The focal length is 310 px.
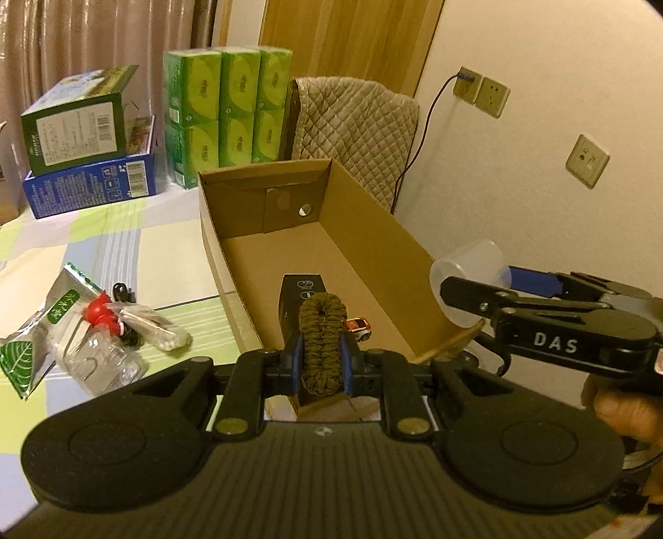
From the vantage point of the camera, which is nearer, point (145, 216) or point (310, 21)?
point (145, 216)

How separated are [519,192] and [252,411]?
30.39 inches

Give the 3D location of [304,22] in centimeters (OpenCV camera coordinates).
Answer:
(-4.5, -56.0, 55.3)

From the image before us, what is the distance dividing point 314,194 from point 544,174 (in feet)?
1.74

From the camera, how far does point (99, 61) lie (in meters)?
0.88

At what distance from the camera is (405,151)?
35.08 inches

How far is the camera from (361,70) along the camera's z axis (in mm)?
707

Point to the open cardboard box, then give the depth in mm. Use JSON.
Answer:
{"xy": [373, 232], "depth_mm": 423}

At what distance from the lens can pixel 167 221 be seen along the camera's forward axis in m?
0.48

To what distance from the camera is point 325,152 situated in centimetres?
77.0

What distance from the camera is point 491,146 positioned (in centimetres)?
66.3

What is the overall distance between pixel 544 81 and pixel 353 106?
1.620 feet

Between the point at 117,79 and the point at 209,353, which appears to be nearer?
the point at 209,353

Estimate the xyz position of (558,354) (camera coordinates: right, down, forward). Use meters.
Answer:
(0.099, 0.038, 0.099)

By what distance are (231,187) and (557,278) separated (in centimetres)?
40.4

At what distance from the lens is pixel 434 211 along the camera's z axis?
89.3cm

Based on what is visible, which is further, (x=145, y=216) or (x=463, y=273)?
(x=145, y=216)

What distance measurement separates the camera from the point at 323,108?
0.70 metres
